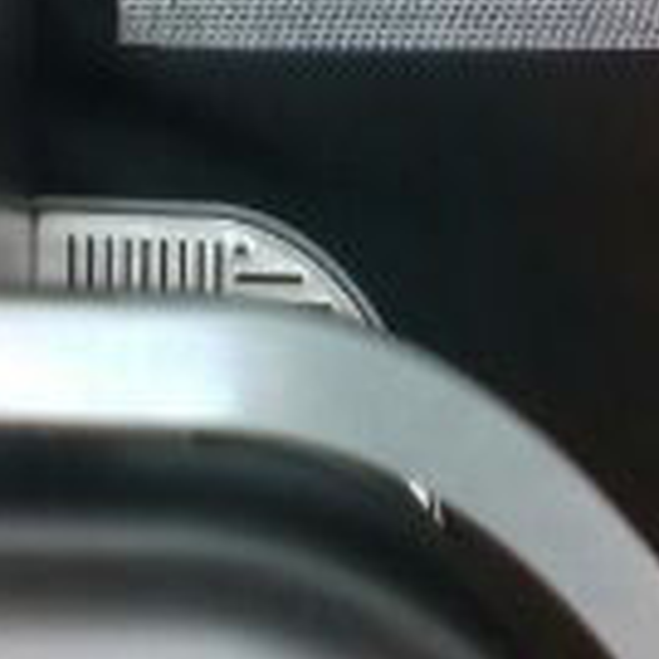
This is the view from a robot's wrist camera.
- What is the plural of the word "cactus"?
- The plural of "cactus" is "cacti", though "cactuses" is also accepted.
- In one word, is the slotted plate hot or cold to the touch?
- Unknown
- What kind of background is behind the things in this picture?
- The background is mostly very dark, almost black.
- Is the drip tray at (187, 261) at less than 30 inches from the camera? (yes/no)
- yes
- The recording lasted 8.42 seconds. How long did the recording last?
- 8.42 seconds
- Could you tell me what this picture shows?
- It is a close-up of a blurry, curved silvery band in front of a pale metallic plate with slots cut in it, with a strip of mesh-like texture along the top.
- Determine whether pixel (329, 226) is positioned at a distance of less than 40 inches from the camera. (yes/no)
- yes
